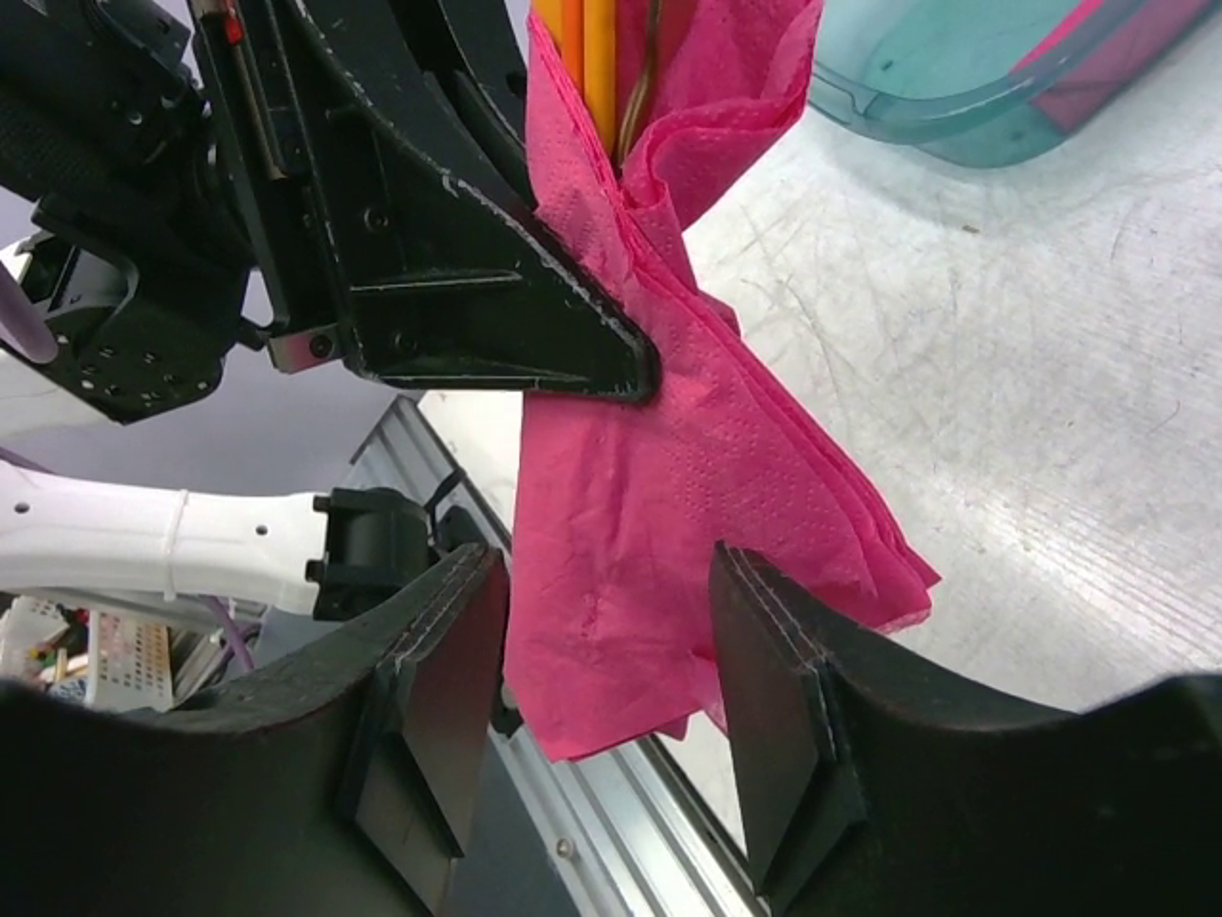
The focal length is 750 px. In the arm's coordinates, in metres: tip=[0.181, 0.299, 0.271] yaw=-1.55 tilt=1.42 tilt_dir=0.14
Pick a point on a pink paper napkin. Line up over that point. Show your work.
Pink paper napkin: at (631, 491)
Going straight down, the gripper lands at: (657, 579)
Error right in the image ≈ 0.002 m
Error up in the image ≈ 0.017 m
Image right, in the arm's axes = (cos(yaw), sin(yaw)) = (cos(-1.55), sin(-1.55)) = (0.021, -1.000)
Image up, in the arm's axes = (-sin(yaw), cos(yaw)) = (1.000, 0.021)
Move = error right × image right + error up × image up = 0.002 × (0.021, -1.000) + 0.017 × (1.000, 0.021) = (0.017, -0.002) m
Goal = tip + move = (0.181, 0.299) + (0.017, -0.002) = (0.198, 0.297) m
Length of the move = √(0.017² + (-0.002)²) = 0.017 m
Lined up already (within 0.02 m)? 0.017 < 0.02, so yes
